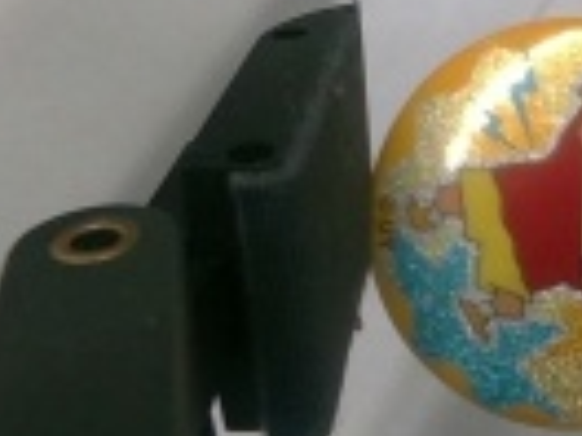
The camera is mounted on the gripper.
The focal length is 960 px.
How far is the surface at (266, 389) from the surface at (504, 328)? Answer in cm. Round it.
about 2 cm
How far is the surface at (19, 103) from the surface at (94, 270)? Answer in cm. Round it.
about 11 cm
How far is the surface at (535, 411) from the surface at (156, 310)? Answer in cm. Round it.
about 4 cm
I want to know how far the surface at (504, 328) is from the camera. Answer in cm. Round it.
about 9 cm
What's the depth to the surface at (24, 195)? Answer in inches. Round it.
about 7 in
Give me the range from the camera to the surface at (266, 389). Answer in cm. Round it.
about 8 cm
